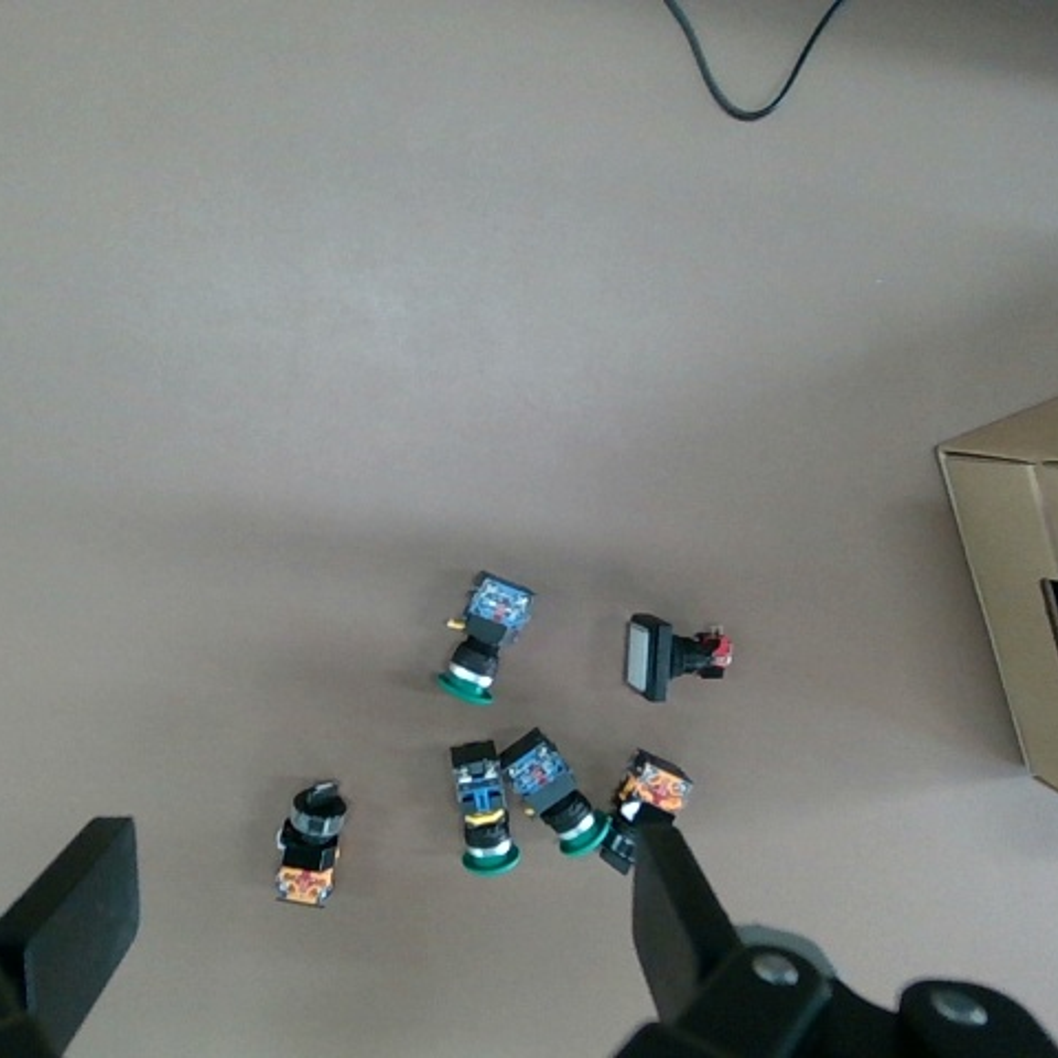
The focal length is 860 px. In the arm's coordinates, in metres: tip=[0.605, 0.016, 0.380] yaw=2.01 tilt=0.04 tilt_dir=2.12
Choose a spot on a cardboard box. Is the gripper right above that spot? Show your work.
Cardboard box: pixel (1050, 483)
Spot straight below the gripper: (401, 560)
Offset right in the image ≈ 0.349 m
Offset up in the image ≈ 0.048 m
Image right, in the arm's axes = (cos(yaw), sin(yaw)) = (cos(2.01), sin(2.01)) = (-0.425, 0.905)
Image up, in the arm's axes = (-sin(yaw), cos(yaw)) = (-0.905, -0.425)
Move = offset right * image right + offset up * image up = 0.349 * (-0.425, 0.905) + 0.048 * (-0.905, -0.425) = (-0.192, 0.295) m
Target = tip + move = (0.605, 0.016) + (-0.192, 0.295) = (0.413, 0.311) m
Length of the move = sqrt((-0.192)^2 + 0.295^2) = 0.352 m
Lined up (within 0.02 m)? 0.352 >= 0.02, so no
